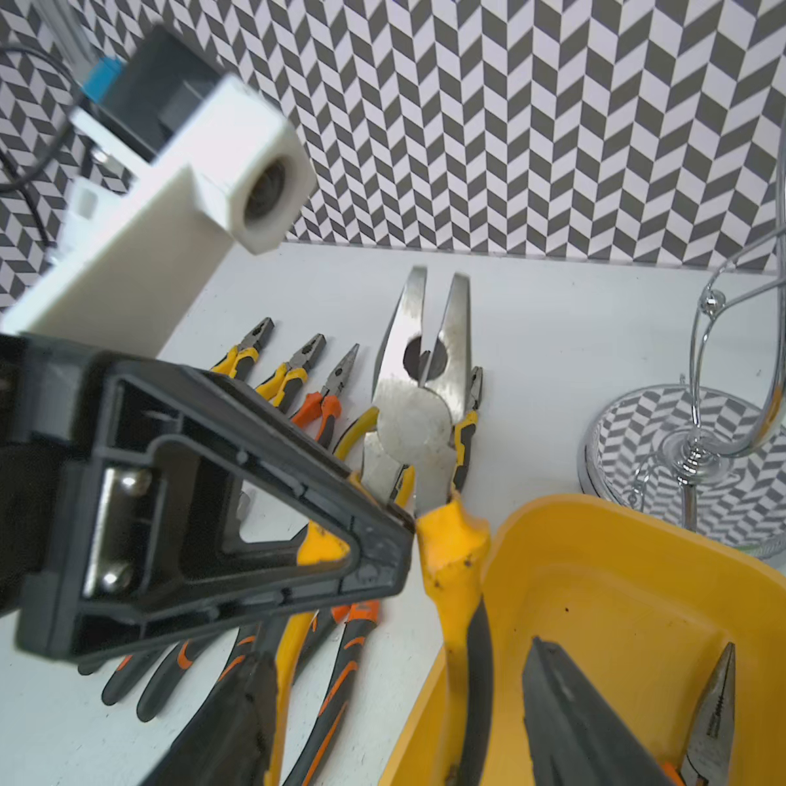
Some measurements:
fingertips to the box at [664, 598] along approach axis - 0.126 m.
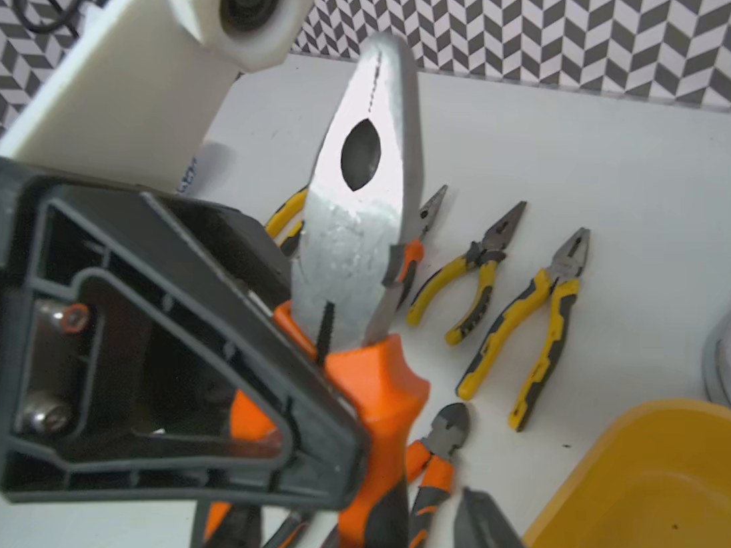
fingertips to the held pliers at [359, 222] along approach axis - 0.016 m.
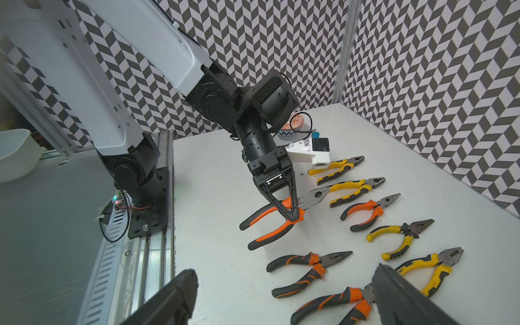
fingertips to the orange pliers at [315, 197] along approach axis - 0.213 m.
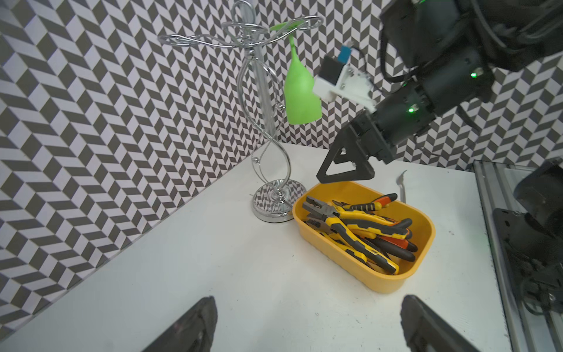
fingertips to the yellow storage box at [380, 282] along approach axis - 0.140 m.
